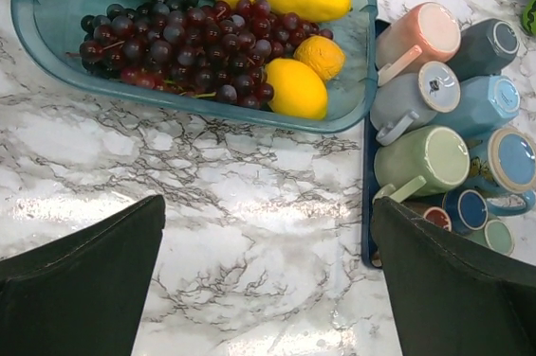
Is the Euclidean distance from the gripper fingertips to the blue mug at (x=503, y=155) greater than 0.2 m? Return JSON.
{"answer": true}
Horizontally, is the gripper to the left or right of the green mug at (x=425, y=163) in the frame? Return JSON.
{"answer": "left"}
